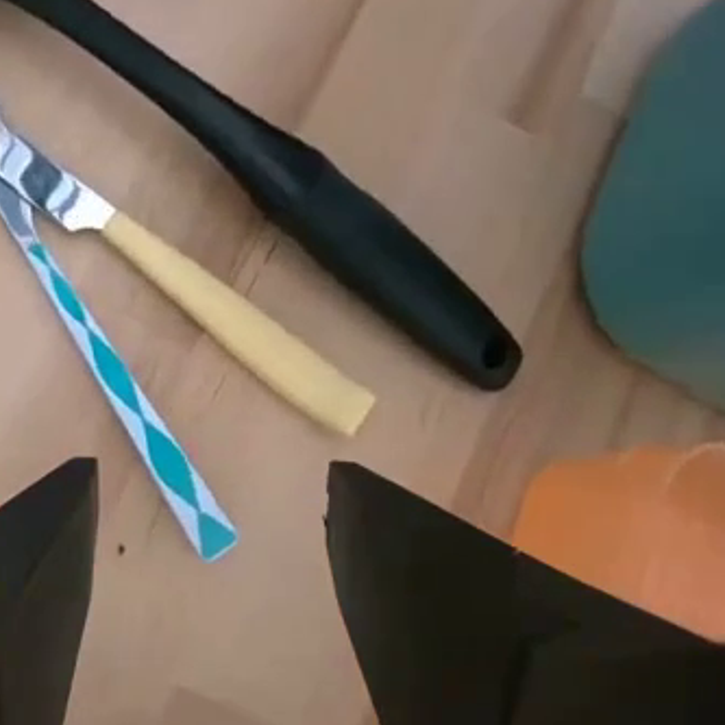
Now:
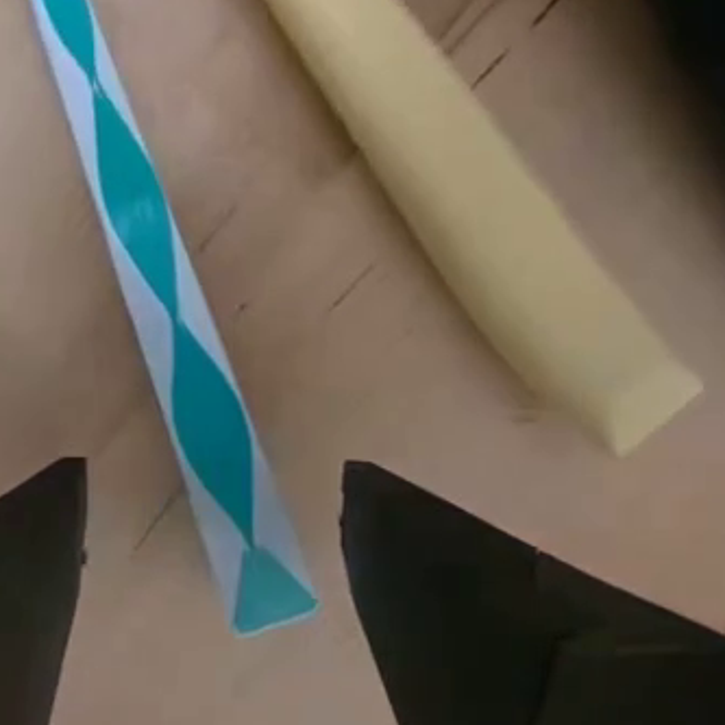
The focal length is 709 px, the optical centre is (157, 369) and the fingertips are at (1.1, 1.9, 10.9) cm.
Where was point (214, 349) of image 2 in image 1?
[163, 429]
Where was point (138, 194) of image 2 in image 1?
[116, 370]
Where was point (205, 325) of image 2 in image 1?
[158, 421]
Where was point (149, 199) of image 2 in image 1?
[121, 371]
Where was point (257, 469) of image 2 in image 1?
[195, 478]
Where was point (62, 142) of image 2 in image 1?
[74, 354]
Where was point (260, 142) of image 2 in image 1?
[162, 335]
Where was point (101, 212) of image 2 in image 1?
[100, 381]
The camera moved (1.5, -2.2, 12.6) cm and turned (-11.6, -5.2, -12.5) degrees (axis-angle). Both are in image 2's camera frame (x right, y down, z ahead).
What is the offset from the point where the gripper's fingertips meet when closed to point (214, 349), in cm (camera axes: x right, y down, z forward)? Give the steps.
Match in image 1: (163, 429)
Lens distortion: small
Corrected for the turn = (163, 429) rotated by (11.6, 5.2, 12.5) degrees = (230, 293)
Parallax in y = 293 - 349 = -56 px
Pixels from centre = 293 - 369 = -76 px
Depth = (focal length · move down - pixels from centre · move ahead) / parallax = (709 · (-2.2) - (-76) · 12.6) / (-56) = (-1559.8 - (-957.6)) / (-56) = -602.2 / (-56) = 10.8 cm
Right of the camera = (x - centre x) · depth / focal length = (214 - 157) · 10.8 / 709 = 0.9 cm
Down from the camera = (y - centre y) · depth / focal length = (349 - 369) · 10.8 / 709 = -0.3 cm
From the fingertips = (right, down, depth) - fingertips = (0.9, -0.3, 10.8) - (1.1, 1.9, 10.9) = (-0.2, -2.2, -0.1) cm
Is that point where the fingertips would close? no
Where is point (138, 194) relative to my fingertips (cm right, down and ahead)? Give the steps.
Match in image 1: (116, 370)
Lens distortion: small
Corrected for the turn = (116, 370) rotated by (11.6, 5.2, 12.5) degrees = (197, 224)
Parallax in x = 197 - 138 = 59 px
Pixels from centre = 197 - 157 = 40 px
Depth = (focal length · move right - pixels from centre · move ahead) / parallax = (709 · 1.5 - 40 · 12.6) / 59 = (1063.5 - 504) / 59 = 559.5 / 59 = 9.5 cm
Right of the camera = (x - centre x) · depth / focal length = (138 - 157) · 9.5 / 709 = -0.3 cm
Down from the camera = (y - centre y) · depth / focal length = (194 - 369) · 9.5 / 709 = -2.3 cm
From the fingertips = (right, down, depth) - fingertips = (-0.3, -2.3, 9.5) - (1.1, 1.9, 10.9) = (-1.4, -4.2, -1.4) cm
Is that point where the fingertips would close? no
